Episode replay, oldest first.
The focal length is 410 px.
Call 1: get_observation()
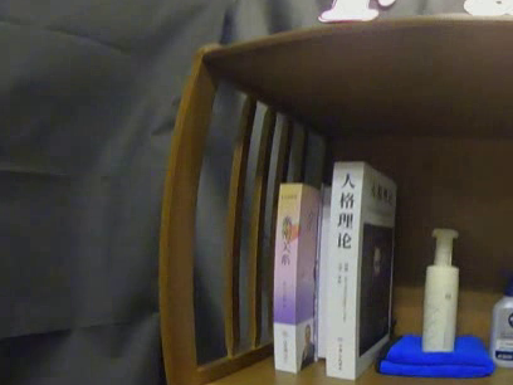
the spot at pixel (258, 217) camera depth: 0.506 m
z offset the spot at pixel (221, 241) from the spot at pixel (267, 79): 0.435 m
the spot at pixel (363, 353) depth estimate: 0.422 m
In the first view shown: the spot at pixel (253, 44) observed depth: 0.402 m
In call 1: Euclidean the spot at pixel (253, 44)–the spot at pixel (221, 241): 0.584 m
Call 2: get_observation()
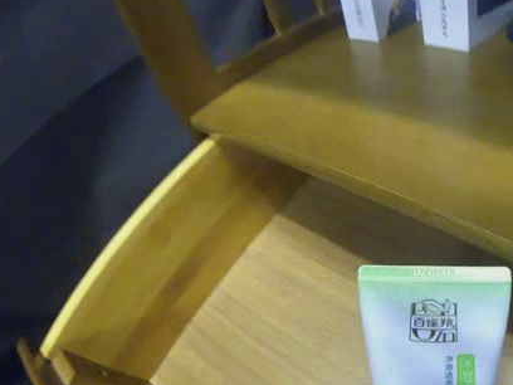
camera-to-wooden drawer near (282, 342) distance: 0.264 m
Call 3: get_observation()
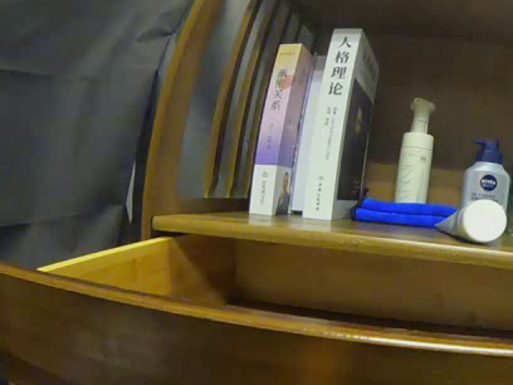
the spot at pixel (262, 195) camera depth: 0.481 m
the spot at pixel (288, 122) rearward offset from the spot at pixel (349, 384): 0.371 m
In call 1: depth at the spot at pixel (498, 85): 0.380 m
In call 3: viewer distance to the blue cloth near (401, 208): 0.461 m
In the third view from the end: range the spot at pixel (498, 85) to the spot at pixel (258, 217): 0.324 m
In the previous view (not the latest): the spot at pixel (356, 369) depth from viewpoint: 0.226 m
